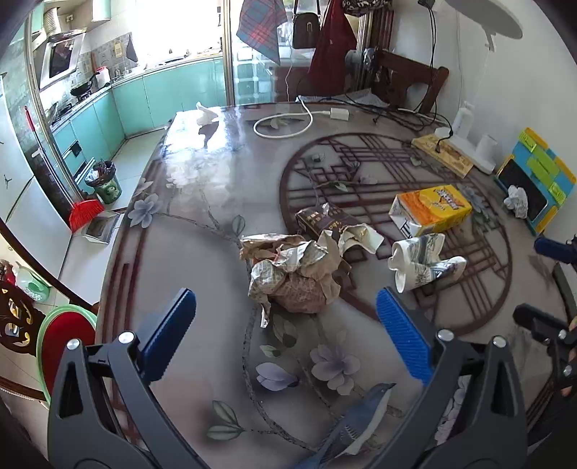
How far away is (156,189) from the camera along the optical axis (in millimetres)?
303

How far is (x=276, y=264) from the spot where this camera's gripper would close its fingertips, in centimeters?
3.1

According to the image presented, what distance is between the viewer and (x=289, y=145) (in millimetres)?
387

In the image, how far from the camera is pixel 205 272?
219 mm

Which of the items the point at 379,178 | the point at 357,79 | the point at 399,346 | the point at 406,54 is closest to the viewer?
the point at 399,346

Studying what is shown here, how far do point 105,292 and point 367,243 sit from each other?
0.30 metres

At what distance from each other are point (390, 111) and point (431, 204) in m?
0.48

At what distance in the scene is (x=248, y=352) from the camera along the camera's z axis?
0.17 metres

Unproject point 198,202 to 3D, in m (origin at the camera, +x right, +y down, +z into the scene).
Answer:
(-0.122, -0.033, 0.285)

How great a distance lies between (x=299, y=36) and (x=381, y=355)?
3.601 ft

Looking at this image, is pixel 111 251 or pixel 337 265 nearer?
pixel 337 265

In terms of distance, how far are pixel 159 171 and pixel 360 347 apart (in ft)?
1.29

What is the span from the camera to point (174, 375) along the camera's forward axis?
0.15m

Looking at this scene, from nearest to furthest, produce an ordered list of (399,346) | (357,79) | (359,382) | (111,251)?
(399,346), (359,382), (111,251), (357,79)

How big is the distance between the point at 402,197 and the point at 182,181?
0.32 meters

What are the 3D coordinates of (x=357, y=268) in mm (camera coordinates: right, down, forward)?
(76, 45, 228)

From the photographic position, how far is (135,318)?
0.18m

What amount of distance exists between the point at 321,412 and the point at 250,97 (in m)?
1.18

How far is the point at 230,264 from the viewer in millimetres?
226

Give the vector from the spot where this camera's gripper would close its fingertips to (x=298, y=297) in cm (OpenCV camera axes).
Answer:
(0.8, 2.0, 3.5)

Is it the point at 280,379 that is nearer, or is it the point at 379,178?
the point at 280,379

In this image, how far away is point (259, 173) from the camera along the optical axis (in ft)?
1.08

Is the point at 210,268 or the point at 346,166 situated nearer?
the point at 210,268

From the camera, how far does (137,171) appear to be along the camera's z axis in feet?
5.26

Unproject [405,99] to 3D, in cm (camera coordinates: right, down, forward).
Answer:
(49.8, -54.0, 73.2)

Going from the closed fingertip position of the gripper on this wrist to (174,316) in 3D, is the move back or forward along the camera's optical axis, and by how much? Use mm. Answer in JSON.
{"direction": "back", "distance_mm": 46}

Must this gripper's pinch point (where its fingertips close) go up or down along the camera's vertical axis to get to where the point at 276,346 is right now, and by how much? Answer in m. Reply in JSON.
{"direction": "down", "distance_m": 0.070}
